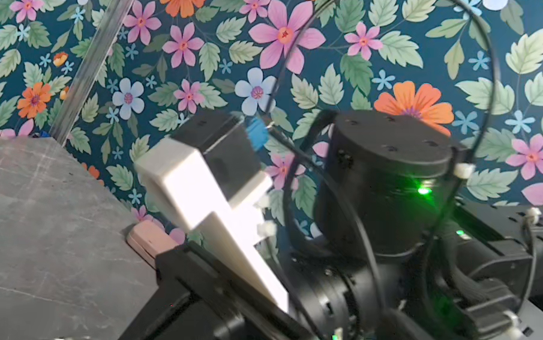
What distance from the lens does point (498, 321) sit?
27.3 cm

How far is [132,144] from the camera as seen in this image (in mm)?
888

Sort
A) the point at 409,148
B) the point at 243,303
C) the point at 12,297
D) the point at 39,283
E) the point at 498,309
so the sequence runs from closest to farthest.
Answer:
the point at 243,303 < the point at 409,148 < the point at 498,309 < the point at 12,297 < the point at 39,283

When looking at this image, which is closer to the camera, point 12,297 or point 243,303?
point 243,303

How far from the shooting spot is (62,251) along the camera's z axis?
604mm

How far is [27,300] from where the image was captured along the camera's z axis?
0.495m

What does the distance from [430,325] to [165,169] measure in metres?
0.192

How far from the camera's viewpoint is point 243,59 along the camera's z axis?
80.5 centimetres

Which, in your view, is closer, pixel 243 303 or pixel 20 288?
pixel 243 303

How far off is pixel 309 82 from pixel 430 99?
0.649 ft

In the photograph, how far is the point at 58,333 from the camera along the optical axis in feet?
1.613

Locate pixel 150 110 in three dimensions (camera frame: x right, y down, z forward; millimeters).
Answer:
(-277, -124, 867)

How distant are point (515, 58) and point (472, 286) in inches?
21.68

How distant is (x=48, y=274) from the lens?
0.549 metres

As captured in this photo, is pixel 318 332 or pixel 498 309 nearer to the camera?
pixel 318 332

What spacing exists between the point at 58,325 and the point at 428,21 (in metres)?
0.711

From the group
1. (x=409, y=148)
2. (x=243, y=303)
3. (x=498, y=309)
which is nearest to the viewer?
(x=243, y=303)

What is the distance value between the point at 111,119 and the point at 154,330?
792 millimetres

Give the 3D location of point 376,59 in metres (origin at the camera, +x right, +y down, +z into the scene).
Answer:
(0.176, -0.186, 0.748)

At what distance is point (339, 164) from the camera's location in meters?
0.230

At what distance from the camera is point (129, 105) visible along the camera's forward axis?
0.877 meters

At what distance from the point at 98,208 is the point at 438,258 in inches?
25.70

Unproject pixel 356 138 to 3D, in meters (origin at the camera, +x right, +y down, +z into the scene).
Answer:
(0.041, -0.017, 0.225)
